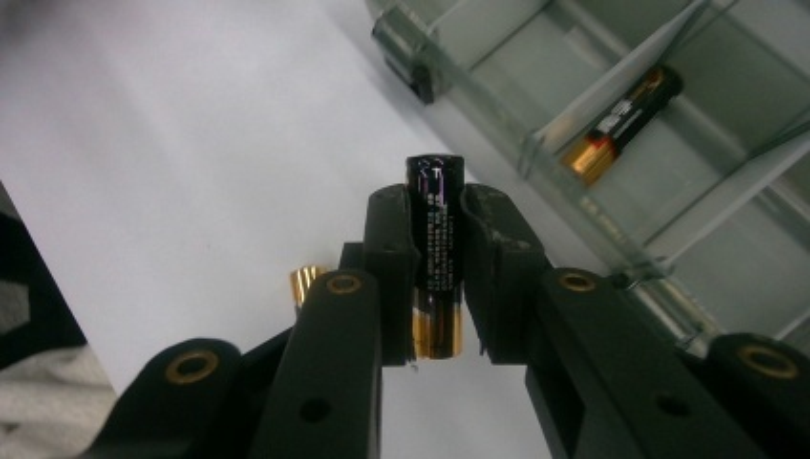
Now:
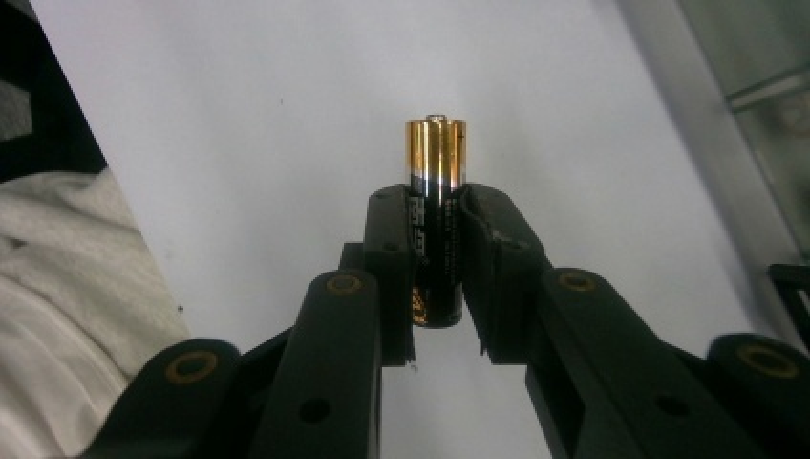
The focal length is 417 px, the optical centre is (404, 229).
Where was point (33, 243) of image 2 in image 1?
[25, 424]
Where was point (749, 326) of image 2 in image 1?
hidden
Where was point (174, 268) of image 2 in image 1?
hidden
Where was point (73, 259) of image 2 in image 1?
[61, 429]
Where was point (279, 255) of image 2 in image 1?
hidden
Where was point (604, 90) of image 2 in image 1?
hidden
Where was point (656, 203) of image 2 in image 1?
hidden
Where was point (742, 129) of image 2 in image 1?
[535, 190]
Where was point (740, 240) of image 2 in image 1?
hidden
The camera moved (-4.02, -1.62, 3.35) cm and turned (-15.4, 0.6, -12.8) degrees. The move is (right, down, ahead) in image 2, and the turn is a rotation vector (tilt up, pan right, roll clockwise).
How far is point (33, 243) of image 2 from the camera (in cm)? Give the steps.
In image 1: (25, 424)
Lens distortion: small
With the camera's turn undone = (25, 424) rotated by (15.4, -0.6, 12.8) degrees = (19, 220)
Disparity in y = 220 - 243 = -23 px
Pixels from centre = 220 - 229 = -9 px
Depth = (focal length * move down - pixels from centre * move ahead) / disparity = (417 * (-1.62) - (-9) * 3.35) / (-23) = (-675.54 - (-30.15)) / (-23) = -645.39 / (-23) = 28.1 cm
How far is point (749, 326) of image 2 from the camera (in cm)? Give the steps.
In image 1: hidden, so can't triangulate
Depth by eye ≈ 12.1 cm
